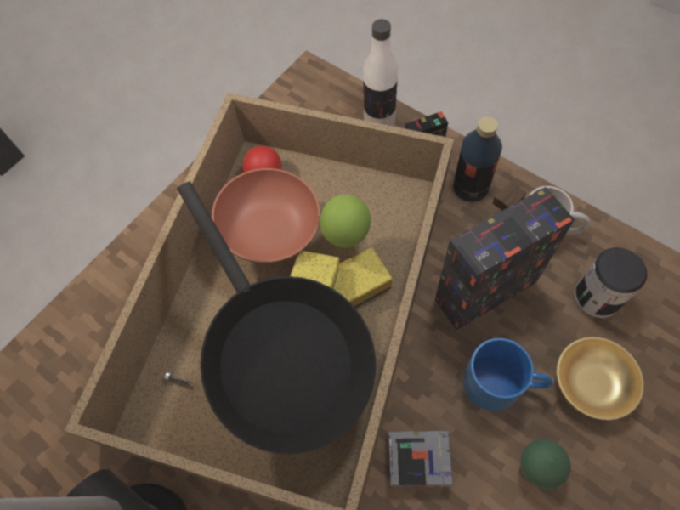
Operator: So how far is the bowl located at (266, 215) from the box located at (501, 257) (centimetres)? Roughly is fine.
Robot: 41 cm.
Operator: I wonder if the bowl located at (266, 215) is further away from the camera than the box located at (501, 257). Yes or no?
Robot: Yes.
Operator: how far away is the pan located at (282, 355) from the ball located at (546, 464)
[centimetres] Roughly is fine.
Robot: 39 cm.
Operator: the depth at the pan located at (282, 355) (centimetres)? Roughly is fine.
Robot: 86 cm.
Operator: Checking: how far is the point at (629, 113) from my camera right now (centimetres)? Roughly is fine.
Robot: 208 cm.
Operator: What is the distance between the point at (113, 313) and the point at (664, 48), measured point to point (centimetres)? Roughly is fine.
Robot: 215 cm.
